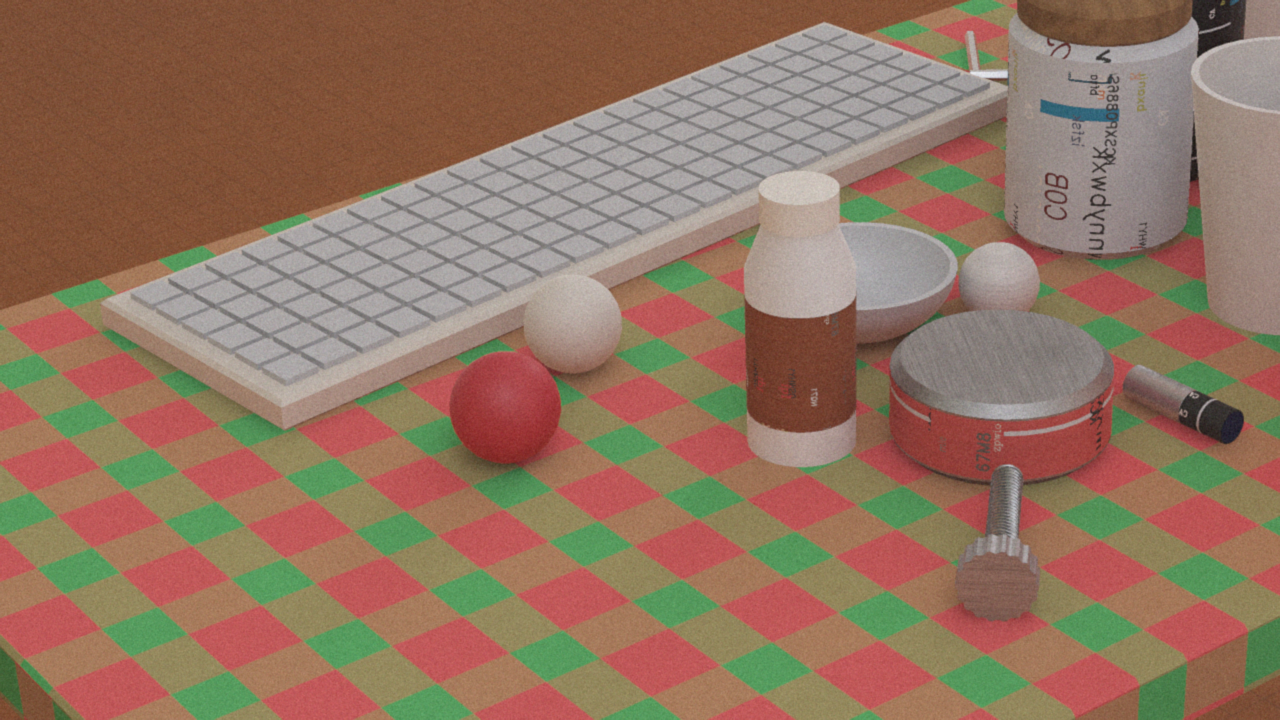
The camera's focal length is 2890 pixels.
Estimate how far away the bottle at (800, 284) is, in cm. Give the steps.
True size ~ 11.3 cm
Endpoints: (800, 171), (800, 466)
Size in pixels = 466 - 171 = 295 px
Distance from the camera = focal length * true size / size in pixels = 2890 * 11.3 / 295 = 110.7 cm
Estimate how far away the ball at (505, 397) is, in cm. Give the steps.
True size ~ 4.2 cm
Endpoints: (505, 351), (505, 462)
Size in pixels = 462 - 351 = 111 px
Distance from the camera = focal length * true size / size in pixels = 2890 * 4.2 / 111 = 109.4 cm
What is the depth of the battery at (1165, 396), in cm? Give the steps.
True size ~ 5.1 cm
Endpoints: (1125, 378), (1240, 430)
Size in pixels = sqrt((1240 - 1125)**2 + (430 - 378)**2) = 126 px
Distance from the camera = focal length * true size / size in pixels = 2890 * 5.1 / 126 = 117.0 cm
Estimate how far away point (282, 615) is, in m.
1.02
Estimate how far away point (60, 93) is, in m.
3.09
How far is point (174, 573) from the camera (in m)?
1.05
